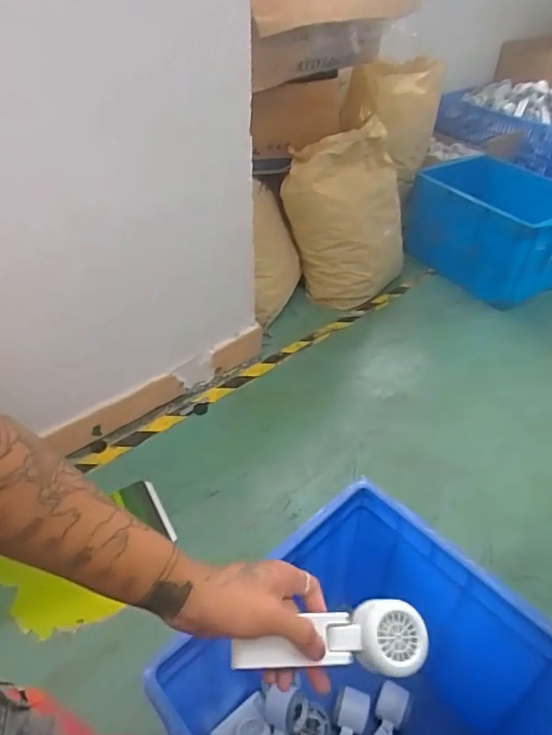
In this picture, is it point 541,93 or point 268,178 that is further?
point 541,93

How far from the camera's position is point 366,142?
147.4cm

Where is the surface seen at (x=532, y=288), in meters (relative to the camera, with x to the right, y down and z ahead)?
(0.989, -0.307, 1.986)

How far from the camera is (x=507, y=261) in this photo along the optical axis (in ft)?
6.282

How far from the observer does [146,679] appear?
2.065ft

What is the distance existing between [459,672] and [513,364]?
98.7 cm

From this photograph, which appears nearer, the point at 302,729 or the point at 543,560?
the point at 302,729

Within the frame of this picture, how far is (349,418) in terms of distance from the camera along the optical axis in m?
1.458

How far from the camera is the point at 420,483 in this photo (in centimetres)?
129.9

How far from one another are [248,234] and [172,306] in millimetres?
281

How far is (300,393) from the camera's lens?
153.6 cm

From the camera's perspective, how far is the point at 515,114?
90.35 inches

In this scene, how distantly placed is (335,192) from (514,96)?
4.798 feet

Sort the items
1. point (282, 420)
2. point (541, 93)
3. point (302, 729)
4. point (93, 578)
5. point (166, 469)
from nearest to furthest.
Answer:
point (93, 578), point (302, 729), point (166, 469), point (282, 420), point (541, 93)

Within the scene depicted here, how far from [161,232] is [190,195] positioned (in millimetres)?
120

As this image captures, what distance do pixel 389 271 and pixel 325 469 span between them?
0.820 metres

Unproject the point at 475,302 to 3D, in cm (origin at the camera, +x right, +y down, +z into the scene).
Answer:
(71.9, -23.7, 185.9)

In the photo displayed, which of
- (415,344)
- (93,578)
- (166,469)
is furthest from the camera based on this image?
(415,344)

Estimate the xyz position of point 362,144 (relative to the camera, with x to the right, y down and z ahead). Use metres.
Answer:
(0.250, -0.649, 1.469)

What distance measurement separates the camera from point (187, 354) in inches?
56.88

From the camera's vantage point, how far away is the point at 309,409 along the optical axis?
1.484 metres

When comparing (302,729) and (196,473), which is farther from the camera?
(196,473)

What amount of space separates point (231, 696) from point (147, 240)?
3.255 feet
